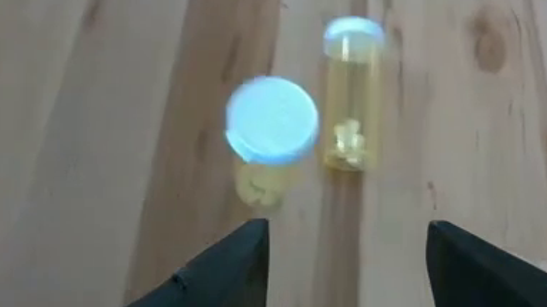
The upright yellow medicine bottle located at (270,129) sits 133 mm from the camera.
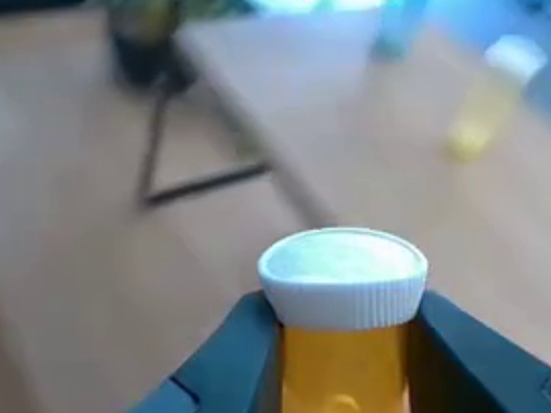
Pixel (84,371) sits 382 mm from the camera.
